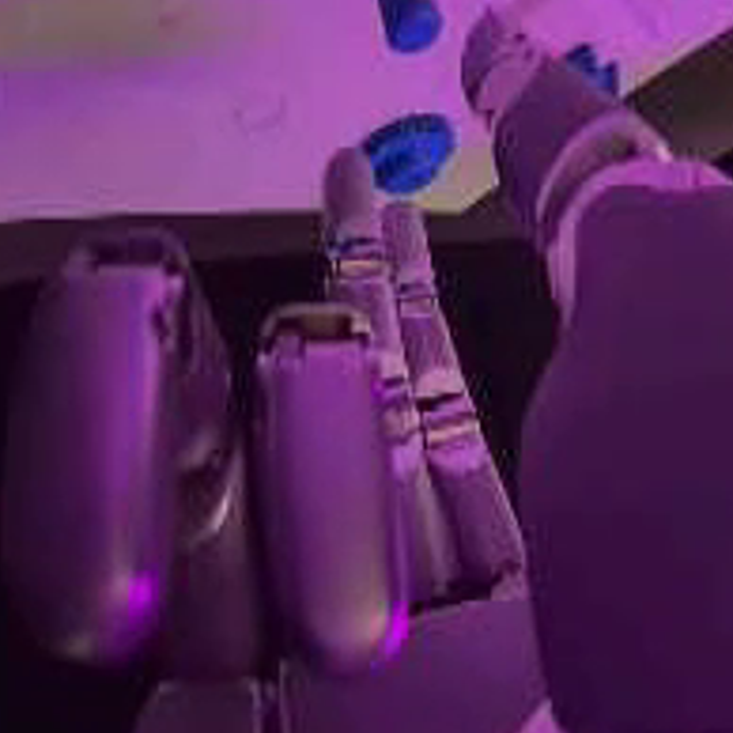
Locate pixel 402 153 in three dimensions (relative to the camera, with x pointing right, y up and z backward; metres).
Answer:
(0.018, 0.097, -0.282)

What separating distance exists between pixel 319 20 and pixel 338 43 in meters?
0.02

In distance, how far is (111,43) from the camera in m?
0.16

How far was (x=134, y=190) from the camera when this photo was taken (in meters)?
0.25

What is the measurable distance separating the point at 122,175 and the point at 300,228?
15.6cm

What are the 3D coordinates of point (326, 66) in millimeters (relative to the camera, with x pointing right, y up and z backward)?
(-22, 102, -210)

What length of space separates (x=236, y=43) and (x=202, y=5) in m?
0.02

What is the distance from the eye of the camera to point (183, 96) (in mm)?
198

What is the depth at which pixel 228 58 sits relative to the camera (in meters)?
0.19

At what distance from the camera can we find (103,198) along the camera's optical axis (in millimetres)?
246

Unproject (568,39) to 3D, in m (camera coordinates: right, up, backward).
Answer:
(0.099, 0.138, -0.228)

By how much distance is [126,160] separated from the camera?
224 millimetres

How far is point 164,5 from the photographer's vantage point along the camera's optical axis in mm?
153

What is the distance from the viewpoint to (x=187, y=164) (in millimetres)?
245

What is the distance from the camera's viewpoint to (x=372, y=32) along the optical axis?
19.7 cm
